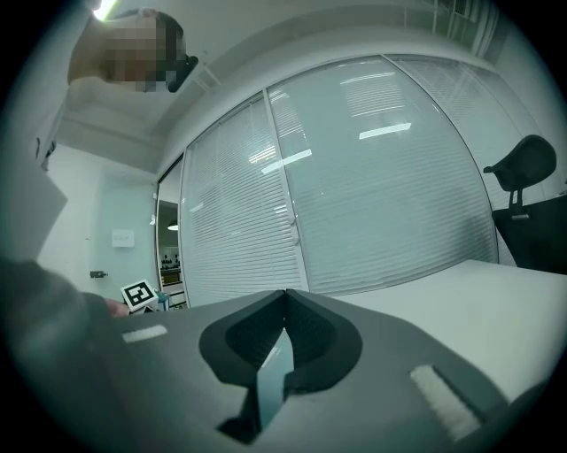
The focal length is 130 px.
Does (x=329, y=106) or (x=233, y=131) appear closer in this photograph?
(x=329, y=106)

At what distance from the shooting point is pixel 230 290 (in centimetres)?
76.0

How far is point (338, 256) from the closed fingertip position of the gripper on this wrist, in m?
0.514

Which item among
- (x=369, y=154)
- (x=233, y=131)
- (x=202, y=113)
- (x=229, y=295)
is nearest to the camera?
(x=369, y=154)

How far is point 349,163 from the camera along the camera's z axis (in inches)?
21.96

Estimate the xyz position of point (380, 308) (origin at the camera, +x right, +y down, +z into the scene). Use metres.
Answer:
(0.379, 0.335, 0.418)

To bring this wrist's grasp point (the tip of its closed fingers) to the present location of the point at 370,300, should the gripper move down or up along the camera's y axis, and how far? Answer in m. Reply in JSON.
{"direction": "down", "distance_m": 0.249}

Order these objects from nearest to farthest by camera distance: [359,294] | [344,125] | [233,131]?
[359,294]
[344,125]
[233,131]

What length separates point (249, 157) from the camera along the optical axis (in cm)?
80.9

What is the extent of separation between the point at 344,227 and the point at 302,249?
8.29 inches

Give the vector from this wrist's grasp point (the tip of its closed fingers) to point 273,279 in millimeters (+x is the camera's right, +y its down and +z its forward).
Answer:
(-55, 228, 554)

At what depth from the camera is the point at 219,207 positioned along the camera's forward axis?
86.9 centimetres

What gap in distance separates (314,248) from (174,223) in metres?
4.014

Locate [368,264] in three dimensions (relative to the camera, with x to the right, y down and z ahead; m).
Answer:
(0.348, 0.166, 0.501)

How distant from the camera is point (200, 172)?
1.025 metres

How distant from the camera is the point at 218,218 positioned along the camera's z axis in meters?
0.862

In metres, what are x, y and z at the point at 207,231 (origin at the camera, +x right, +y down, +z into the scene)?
(-0.564, 0.049, 0.894)

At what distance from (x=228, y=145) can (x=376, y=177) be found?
103.2 centimetres

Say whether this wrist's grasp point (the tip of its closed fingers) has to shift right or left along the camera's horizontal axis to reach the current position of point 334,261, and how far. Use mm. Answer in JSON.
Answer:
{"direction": "right", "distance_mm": 222}

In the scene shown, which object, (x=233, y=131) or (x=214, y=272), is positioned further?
(x=233, y=131)

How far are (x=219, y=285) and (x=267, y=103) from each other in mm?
1337

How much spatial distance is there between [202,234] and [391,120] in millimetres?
1384

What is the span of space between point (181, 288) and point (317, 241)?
2.264 metres

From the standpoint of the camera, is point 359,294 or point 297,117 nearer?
point 359,294

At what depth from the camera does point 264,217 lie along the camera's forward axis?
71.6cm

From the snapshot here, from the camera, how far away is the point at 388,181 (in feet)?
1.590

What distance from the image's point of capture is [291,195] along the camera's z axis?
2.167ft
